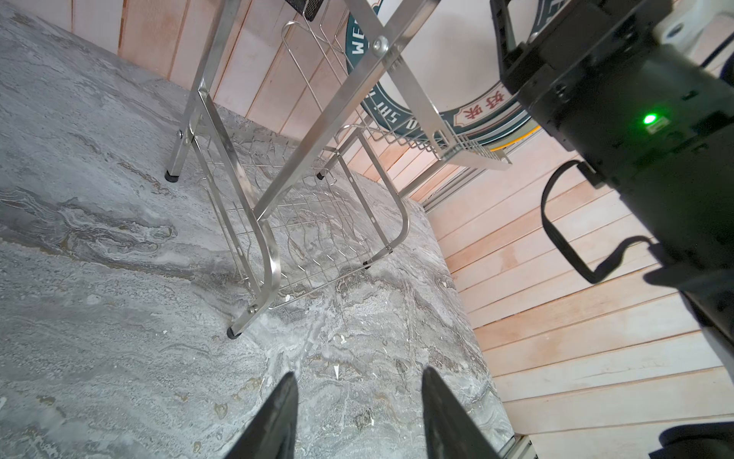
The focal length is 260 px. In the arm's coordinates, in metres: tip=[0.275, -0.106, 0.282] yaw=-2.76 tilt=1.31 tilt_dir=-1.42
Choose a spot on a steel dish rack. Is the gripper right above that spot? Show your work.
Steel dish rack: at (302, 211)
Going straight down, the gripper lands at: (182, 449)
Offset right in the image ≈ 0.062 m
Offset up in the image ≈ 0.353 m
Image right, in the arm's axes = (cos(yaw), sin(yaw)) = (cos(-2.76), sin(-2.76)) = (-0.928, -0.372)
Image up, in the arm's axes = (-sin(yaw), cos(yaw)) = (0.372, -0.928)
Move = offset right × image right + offset up × image up = 0.062 × (-0.928, -0.372) + 0.353 × (0.372, -0.928) = (0.074, -0.351) m
New position = tip + move = (0.275, -0.106) + (0.074, -0.351) = (0.349, -0.457) m
Distance to move = √(0.074² + (-0.351)²) = 0.359 m
Lined up (within 0.02 m)? 0.359 ≥ 0.02, so no
